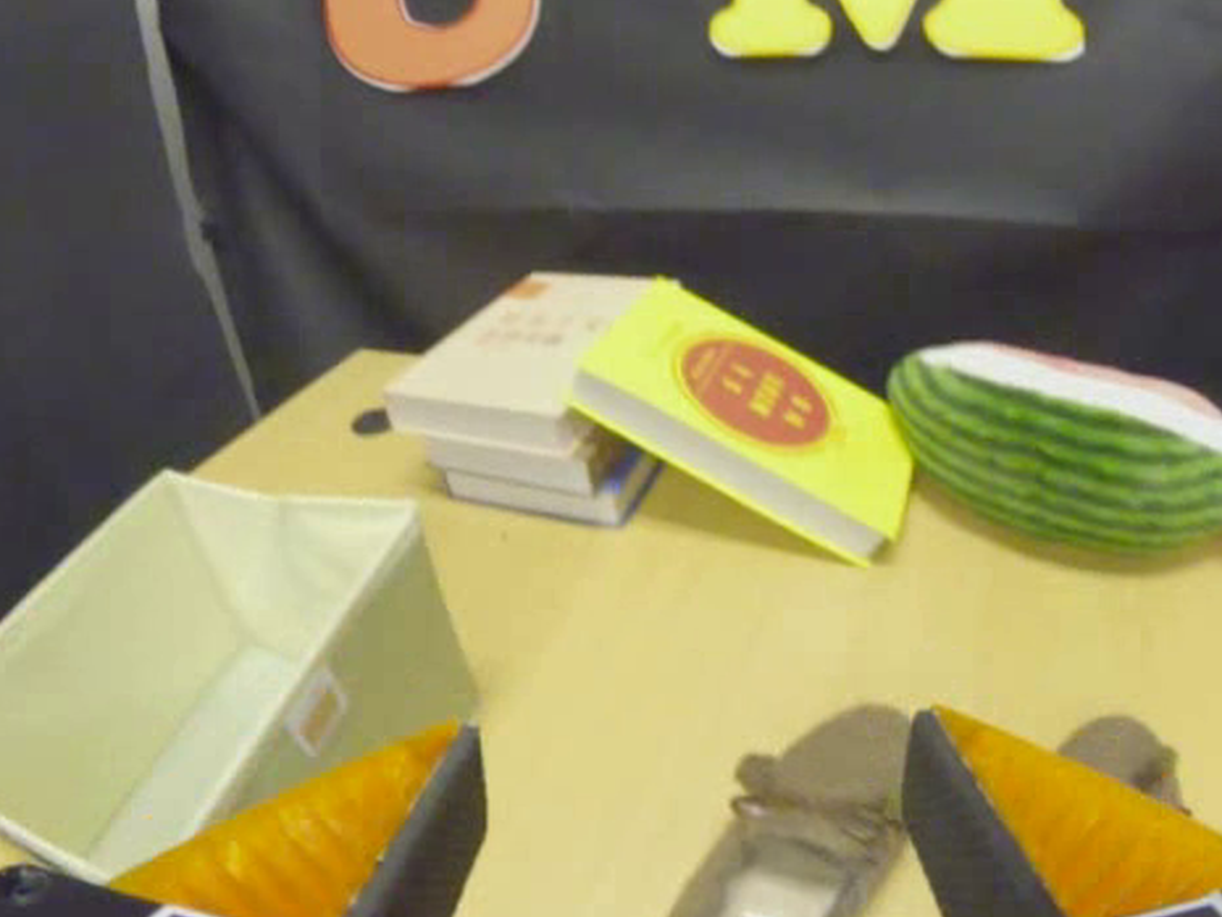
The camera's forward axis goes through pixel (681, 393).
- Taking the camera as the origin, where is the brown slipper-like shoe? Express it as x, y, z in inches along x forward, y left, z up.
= 13.4, -1.8, -10.6
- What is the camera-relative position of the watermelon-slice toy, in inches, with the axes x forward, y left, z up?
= 21.0, -10.5, -1.7
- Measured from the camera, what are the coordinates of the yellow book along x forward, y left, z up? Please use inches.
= 24.7, -2.0, -1.0
